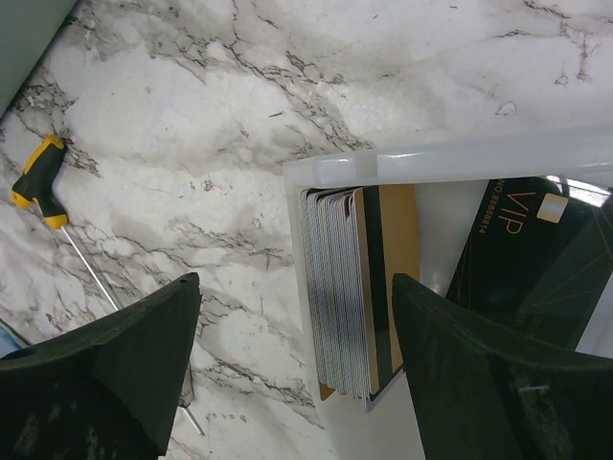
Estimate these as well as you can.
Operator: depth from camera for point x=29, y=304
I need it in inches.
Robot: 14.4 inches
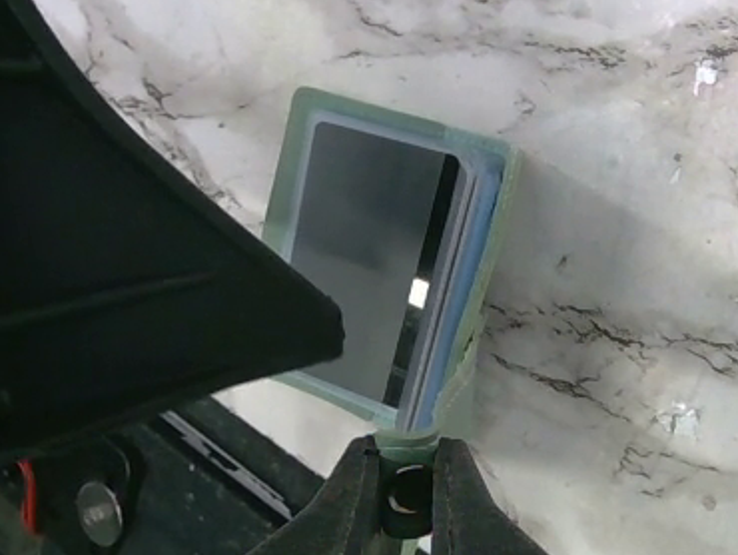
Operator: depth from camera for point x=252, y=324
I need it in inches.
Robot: 6.5 inches
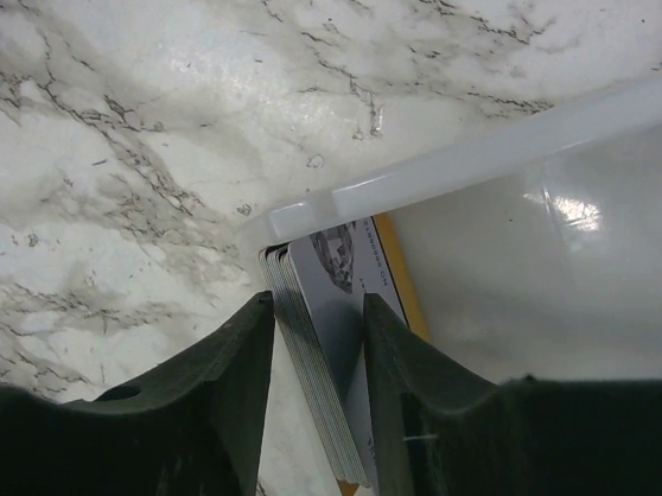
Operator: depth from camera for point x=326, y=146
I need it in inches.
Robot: 7.7 inches
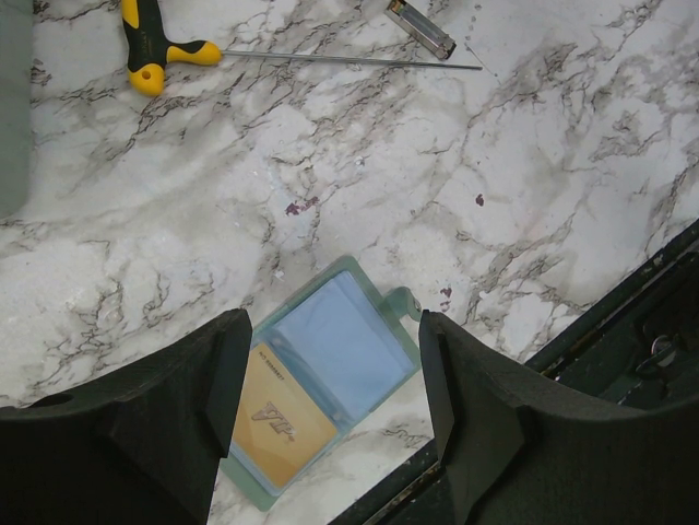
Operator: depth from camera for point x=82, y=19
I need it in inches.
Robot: 10.2 inches
